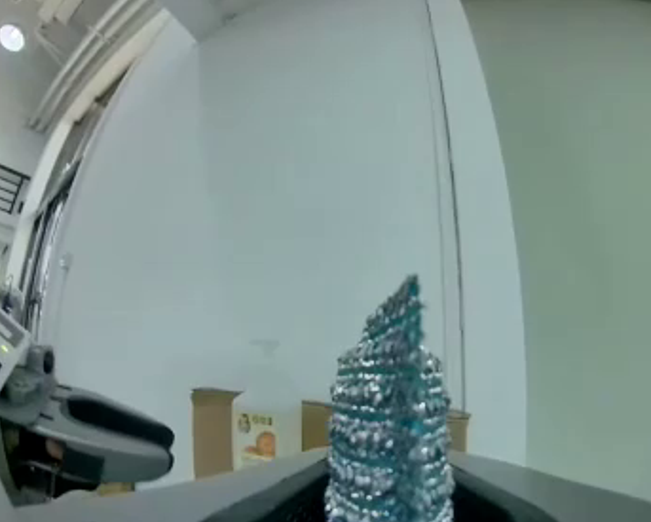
<question>Please report the distance between the lens and pixel (207,447). Reply in plain English.</question>
<answer>Pixel (207,447) is at a depth of 566 mm.</answer>
<question>Estimate how far from the lens pixel (513,137) is. Reply in plain English.</question>
<answer>From the viewpoint of this photo, pixel (513,137) is 669 mm away.</answer>
<question>Is distance camera to pixel (224,420) smaller than 270 mm? (yes/no)</question>
<answer>no</answer>
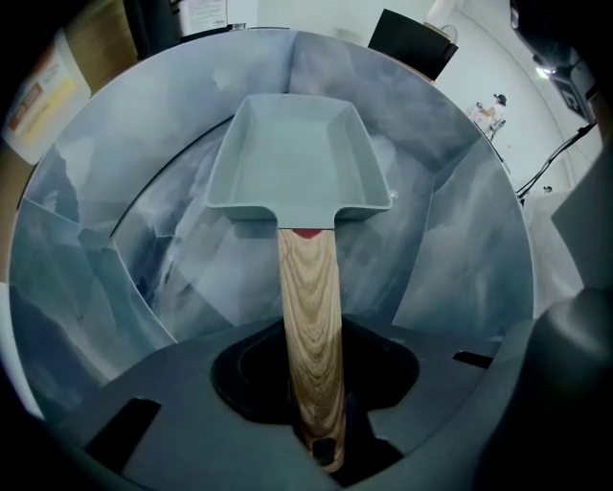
<question>Please report the distance between the lens and pixel (367,219). Reply in plain English.</question>
<answer>Pixel (367,219) is at a depth of 152 mm.</answer>
<question>Estimate how far from the lens the wooden handle at (308,315) is. Reply in plain English.</question>
<answer>From the viewpoint of this photo, the wooden handle at (308,315) is 84 mm away.</answer>
<question>Is distance camera to pixel (422,200) smaller than 300 mm? (yes/no)</question>
<answer>yes</answer>
